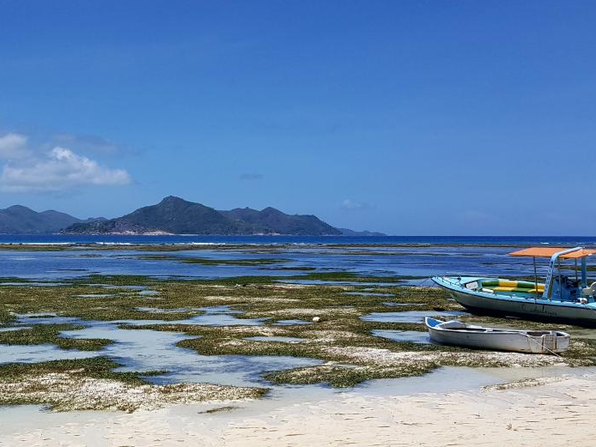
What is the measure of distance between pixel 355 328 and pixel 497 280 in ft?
42.3

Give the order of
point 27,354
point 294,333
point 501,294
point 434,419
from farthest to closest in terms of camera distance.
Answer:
point 501,294 > point 294,333 > point 27,354 > point 434,419

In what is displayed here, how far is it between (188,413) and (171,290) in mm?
31496

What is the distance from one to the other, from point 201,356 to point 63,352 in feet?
14.8

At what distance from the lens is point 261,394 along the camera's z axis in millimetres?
16537

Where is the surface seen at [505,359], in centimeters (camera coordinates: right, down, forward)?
(628, 411, 2095)

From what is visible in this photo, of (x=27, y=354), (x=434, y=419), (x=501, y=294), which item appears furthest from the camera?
(x=501, y=294)

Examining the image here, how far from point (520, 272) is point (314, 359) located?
171ft

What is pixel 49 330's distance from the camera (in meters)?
27.1

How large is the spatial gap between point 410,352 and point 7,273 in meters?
49.7

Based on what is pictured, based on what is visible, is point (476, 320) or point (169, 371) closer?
point (169, 371)

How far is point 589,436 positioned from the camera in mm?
12443

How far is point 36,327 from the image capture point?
2795 cm

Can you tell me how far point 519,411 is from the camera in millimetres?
14667

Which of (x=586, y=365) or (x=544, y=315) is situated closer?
(x=586, y=365)

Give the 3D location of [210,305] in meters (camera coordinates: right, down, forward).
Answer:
(-4.48, 4.25, 36.33)

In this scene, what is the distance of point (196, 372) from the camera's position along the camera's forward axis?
19421 millimetres

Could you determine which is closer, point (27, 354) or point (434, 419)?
point (434, 419)

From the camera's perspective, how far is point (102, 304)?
3701cm

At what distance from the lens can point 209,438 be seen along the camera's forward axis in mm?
12899

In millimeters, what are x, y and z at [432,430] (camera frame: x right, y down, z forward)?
(2561, 3937, 13255)

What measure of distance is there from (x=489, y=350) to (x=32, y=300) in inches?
1013

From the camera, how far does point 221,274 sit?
62.6m
